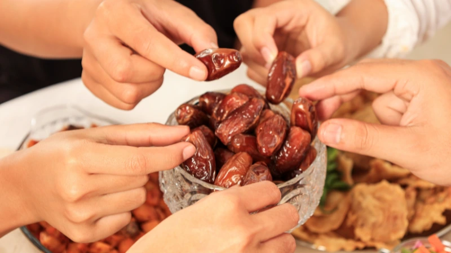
**Question:** Check whether the bowl filled with dates located at (251,143) measures more than 0.07 m from side to side. Write 1 for yes and 0 for no.
**Answer:** 1

**Question:** will need to grip the glossy brown date located at (200,158), how wide is it
**Answer:** 0.025 m.

**Question:** Tell me how wide the clear glass bowl located at (290,190) is.
**Answer:** 0.127 m.

**Question:** wondering how long the glossy brown date located at (200,158) is
**Answer:** 0.041 m.

